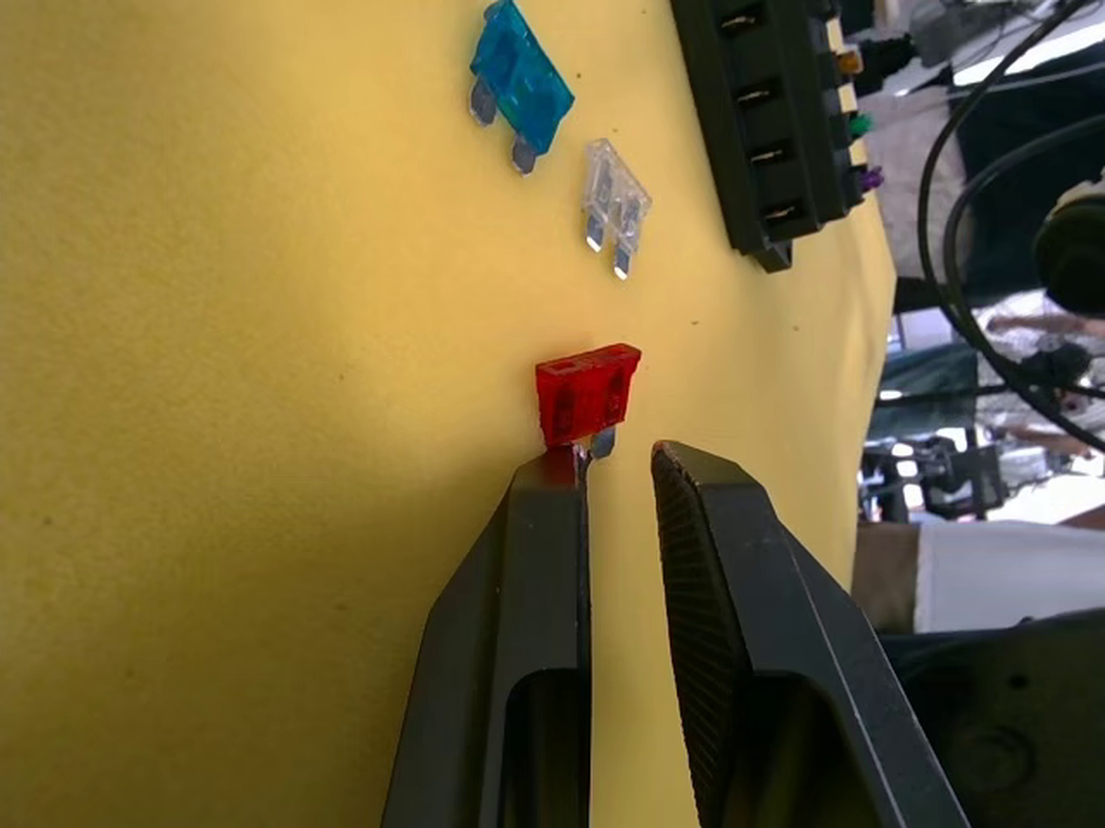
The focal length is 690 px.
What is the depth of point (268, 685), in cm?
6.2
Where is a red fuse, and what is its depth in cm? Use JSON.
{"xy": [587, 394], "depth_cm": 10.2}
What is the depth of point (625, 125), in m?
0.138
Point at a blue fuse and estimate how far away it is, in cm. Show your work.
Location: (520, 99)
Endpoints: (480, 37), (549, 146)
Apparent size = √((549 − 480)² + (146 − 37)²) = 129 px
Real size ≈ 1.9 cm
Distance = focal length × real size ÷ apparent size = 690 × 1.9 ÷ 129 = 10.2 cm
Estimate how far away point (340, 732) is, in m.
0.067
